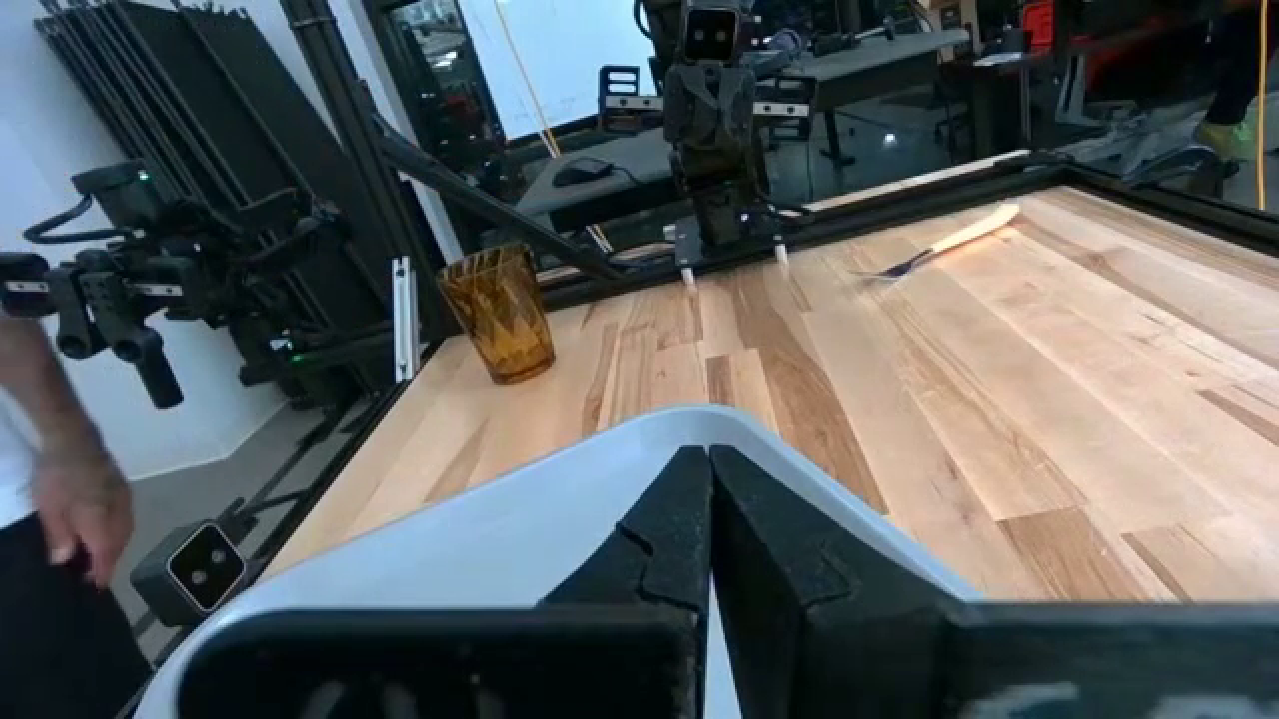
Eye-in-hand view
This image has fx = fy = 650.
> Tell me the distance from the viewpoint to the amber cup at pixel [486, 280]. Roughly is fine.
58 centimetres
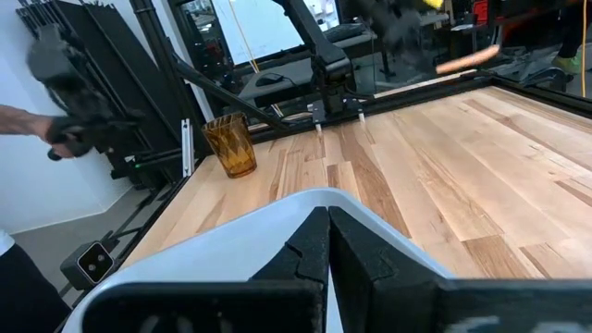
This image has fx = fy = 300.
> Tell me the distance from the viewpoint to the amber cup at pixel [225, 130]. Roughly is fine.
59 centimetres
